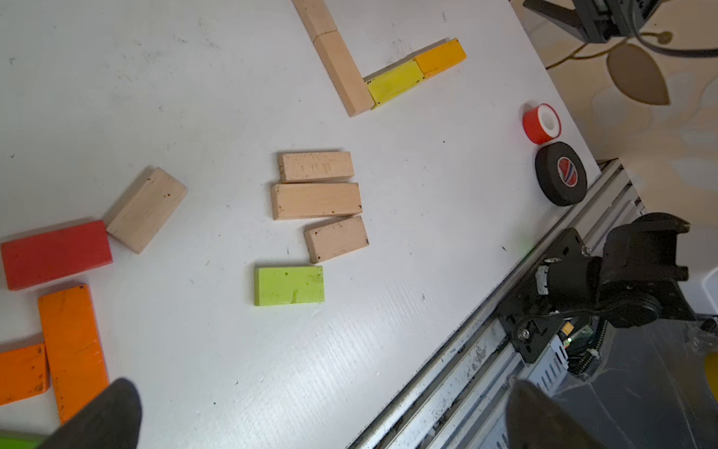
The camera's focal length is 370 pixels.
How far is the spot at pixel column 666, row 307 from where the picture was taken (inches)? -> 15.0 in
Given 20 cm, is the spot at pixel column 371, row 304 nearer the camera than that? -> no
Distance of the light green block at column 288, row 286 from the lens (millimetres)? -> 314 mm
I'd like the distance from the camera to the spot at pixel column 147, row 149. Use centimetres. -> 28.5 cm
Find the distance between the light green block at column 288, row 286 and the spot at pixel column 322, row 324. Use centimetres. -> 5.1 cm
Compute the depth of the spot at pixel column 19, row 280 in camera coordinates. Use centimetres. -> 22.2 cm
